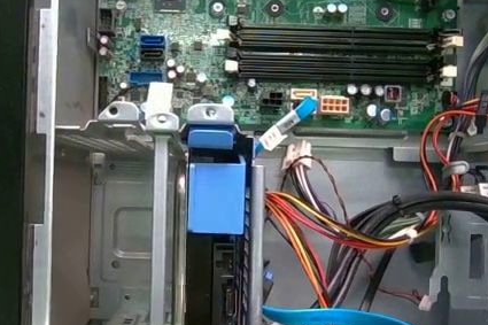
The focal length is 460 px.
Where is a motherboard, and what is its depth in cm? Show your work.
Location: (239, 1)
Endpoints: (99, 14), (457, 14)
Size in pixels = 457 - 99 = 358 px
Real size: about 24.5 cm
Distance = focal length * real size / size in pixels = 460 * 24.5 / 358 = 31.5 cm
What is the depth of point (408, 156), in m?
0.314
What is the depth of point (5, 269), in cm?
15.5
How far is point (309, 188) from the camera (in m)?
0.295
